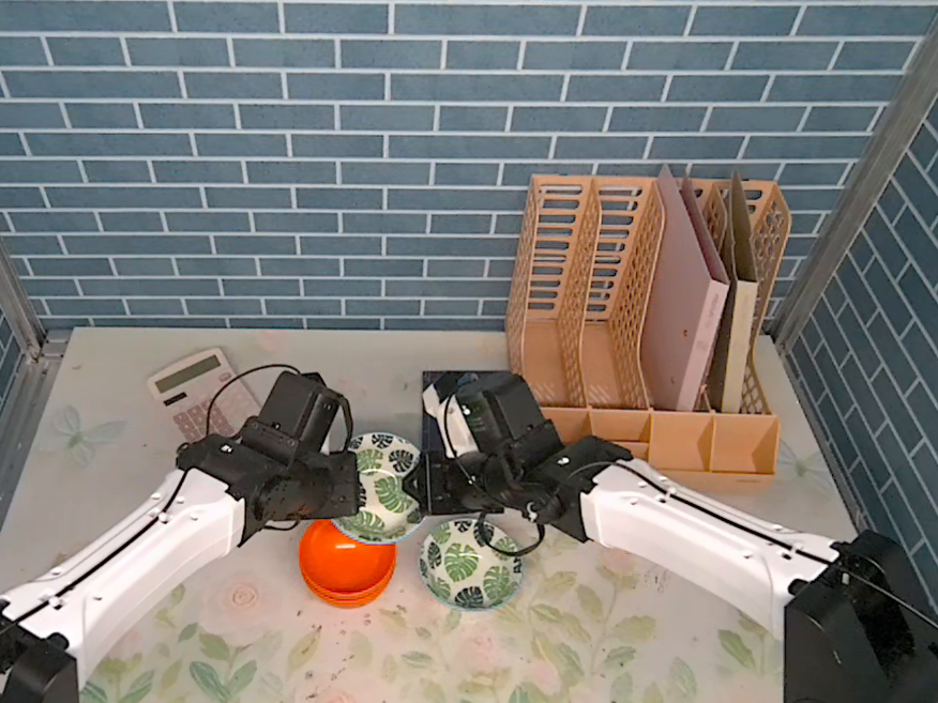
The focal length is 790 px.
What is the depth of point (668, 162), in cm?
102.8
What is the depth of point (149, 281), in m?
1.201
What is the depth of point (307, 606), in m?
0.946
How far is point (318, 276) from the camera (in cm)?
119.4
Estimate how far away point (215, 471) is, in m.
0.610
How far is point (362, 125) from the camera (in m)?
0.998
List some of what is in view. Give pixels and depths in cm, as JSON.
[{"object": "pink folder", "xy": [689, 285], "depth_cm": 89.9}, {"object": "tan folder", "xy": [739, 346], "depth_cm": 94.8}]
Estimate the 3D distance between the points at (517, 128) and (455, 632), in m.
0.630
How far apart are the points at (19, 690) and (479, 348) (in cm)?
91.0
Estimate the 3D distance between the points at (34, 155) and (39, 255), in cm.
17.1
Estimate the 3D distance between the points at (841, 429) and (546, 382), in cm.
42.2
